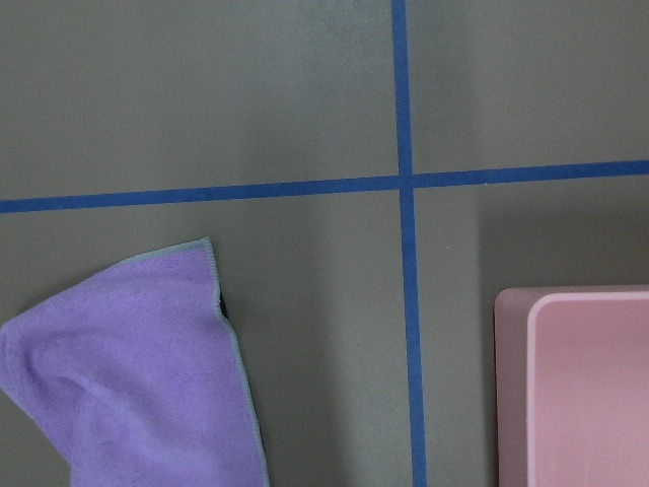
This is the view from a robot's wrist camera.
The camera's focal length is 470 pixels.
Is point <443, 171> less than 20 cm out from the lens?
no
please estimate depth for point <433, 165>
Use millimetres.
340 mm, roughly.
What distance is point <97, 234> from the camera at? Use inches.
14.5 in or so.
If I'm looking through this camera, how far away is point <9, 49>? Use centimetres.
I'd say 37.0 cm.
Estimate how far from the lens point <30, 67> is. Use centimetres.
It's roughly 36.8 cm from the lens.
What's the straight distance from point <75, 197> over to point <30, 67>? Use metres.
Approximately 0.109 m.
